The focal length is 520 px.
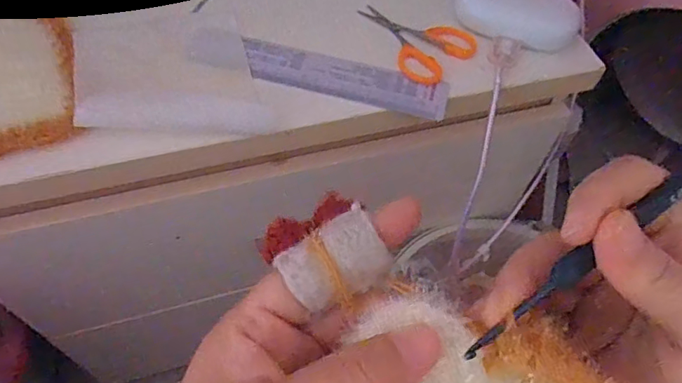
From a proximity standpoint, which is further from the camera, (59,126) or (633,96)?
(633,96)

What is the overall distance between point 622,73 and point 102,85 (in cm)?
45.6

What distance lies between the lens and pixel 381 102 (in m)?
0.372

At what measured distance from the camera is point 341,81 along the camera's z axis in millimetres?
380

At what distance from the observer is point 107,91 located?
1.140 feet

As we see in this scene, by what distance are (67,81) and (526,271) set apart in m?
0.316

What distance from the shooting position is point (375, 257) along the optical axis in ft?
0.638

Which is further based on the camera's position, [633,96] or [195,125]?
[633,96]

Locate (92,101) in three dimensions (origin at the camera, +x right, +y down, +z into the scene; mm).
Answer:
(-162, -59, 339)

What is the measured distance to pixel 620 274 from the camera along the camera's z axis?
0.573 ft

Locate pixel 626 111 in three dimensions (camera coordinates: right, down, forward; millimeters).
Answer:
(276, -78, 503)

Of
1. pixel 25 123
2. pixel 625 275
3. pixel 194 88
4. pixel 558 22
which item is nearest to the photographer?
pixel 625 275

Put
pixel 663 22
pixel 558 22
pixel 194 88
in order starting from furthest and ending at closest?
1. pixel 663 22
2. pixel 558 22
3. pixel 194 88

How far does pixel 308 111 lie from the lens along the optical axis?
36.4cm

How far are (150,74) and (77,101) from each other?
53 millimetres

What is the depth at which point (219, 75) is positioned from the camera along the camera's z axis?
0.374 meters

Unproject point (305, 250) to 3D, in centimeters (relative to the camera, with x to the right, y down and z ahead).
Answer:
(-1.3, 2.2, 19.4)

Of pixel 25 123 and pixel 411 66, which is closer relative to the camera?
pixel 25 123

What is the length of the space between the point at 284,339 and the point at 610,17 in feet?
1.518

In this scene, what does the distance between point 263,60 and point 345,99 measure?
0.234ft

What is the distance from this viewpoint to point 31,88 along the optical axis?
342 millimetres

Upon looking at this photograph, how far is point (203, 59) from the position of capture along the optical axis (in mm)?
384

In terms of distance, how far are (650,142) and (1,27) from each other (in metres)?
0.556
